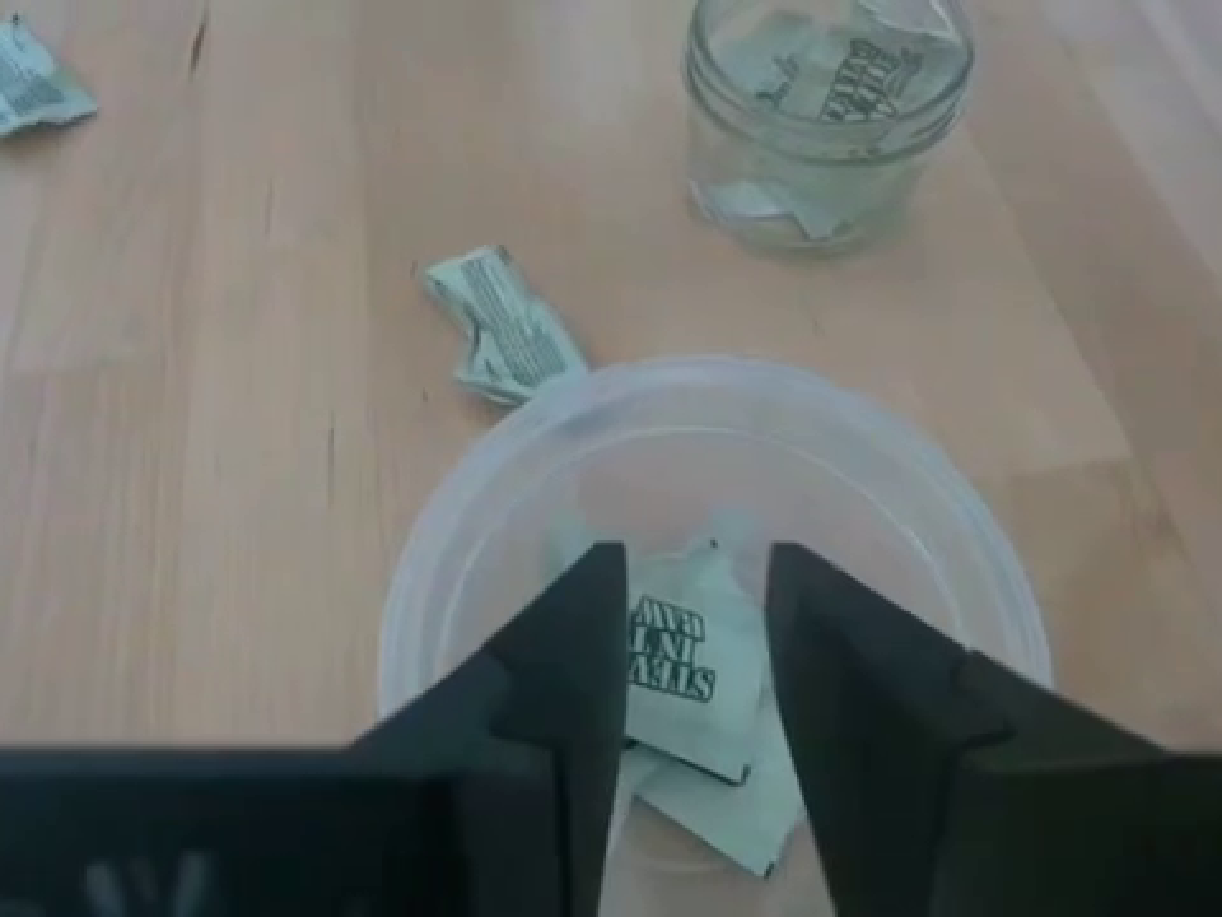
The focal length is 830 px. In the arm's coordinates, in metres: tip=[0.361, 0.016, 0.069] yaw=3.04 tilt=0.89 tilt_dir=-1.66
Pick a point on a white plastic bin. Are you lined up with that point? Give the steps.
White plastic bin: pixel (423, 551)
Spot straight below the gripper: (683, 720)
Gap right in the picture ~ -0.047 m
Gap up in the picture ~ 0.020 m
Picture right, in the arm's axes = (cos(yaw), sin(yaw)) = (cos(3.04), sin(3.04)) = (-0.995, 0.101)
Picture up, in the arm's axes = (-sin(yaw), cos(yaw)) = (-0.101, -0.995)
Move = gap right * picture right + gap up * picture up = -0.047 * (-0.995, 0.101) + 0.020 * (-0.101, -0.995) = (0.045, -0.025) m
Target = tip + move = (0.361, 0.016) + (0.045, -0.025) = (0.406, -0.009) m
Length of the move = sqrt(0.045**2 + (-0.025)**2) = 0.051 m
Lined up (within 0.02 m)? 0.051 >= 0.02, so no
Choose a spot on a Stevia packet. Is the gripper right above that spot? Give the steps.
Stevia packet: pixel (678, 655)
Spot straight below the gripper: (683, 720)
Gap right in the picture ~ -0.001 m
Gap up in the picture ~ 0.013 m
Picture right, in the arm's axes = (cos(yaw), sin(yaw)) = (cos(3.04), sin(3.04)) = (-0.995, 0.101)
Picture up, in the arm's axes = (-sin(yaw), cos(yaw)) = (-0.101, -0.995)
Move = gap right * picture right + gap up * picture up = -0.001 * (-0.995, 0.101) + 0.013 * (-0.101, -0.995) = (0.000, -0.013) m
Target = tip + move = (0.361, 0.016) + (0.000, -0.013) = (0.361, 0.003) m
Length of the move = sqrt(0.000**2 + (-0.013)**2) = 0.013 m
Lined up (within 0.02 m)? 0.013 < 0.02, so yes
